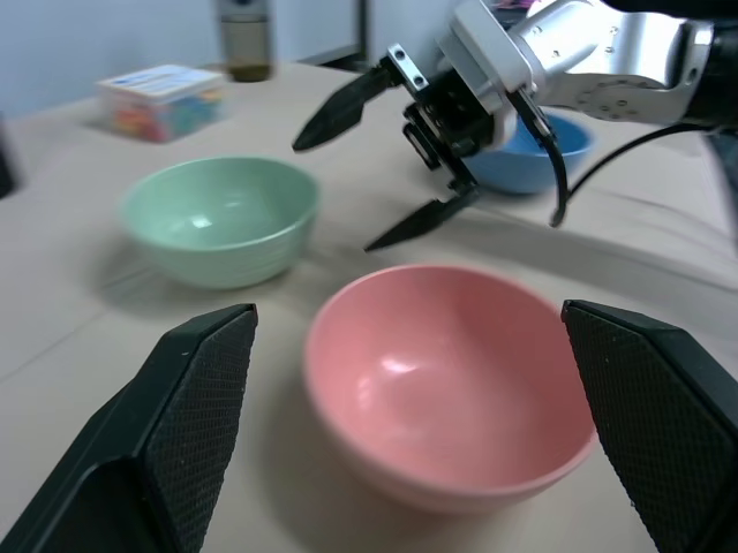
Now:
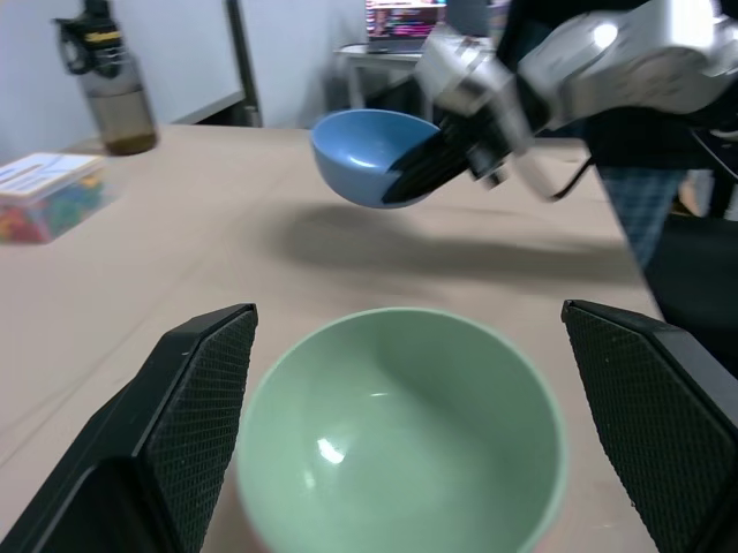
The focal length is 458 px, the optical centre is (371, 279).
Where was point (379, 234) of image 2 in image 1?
hidden
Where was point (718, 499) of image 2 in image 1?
on the gripper
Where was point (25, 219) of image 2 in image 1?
[151, 119]
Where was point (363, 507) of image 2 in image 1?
[408, 429]
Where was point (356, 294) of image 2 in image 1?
[437, 247]
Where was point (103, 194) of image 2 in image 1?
[218, 111]
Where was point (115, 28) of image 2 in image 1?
out of view
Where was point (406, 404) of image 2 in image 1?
[467, 352]
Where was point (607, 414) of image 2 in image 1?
on the gripper
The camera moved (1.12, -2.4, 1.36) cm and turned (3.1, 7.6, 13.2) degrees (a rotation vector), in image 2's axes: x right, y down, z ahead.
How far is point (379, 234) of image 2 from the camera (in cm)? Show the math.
In image 1: hidden, so can't triangulate
Depth ~ 44.1 cm
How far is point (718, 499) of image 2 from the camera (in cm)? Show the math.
In image 1: it moves with the camera, so can't triangulate
Depth ~ 6.0 cm
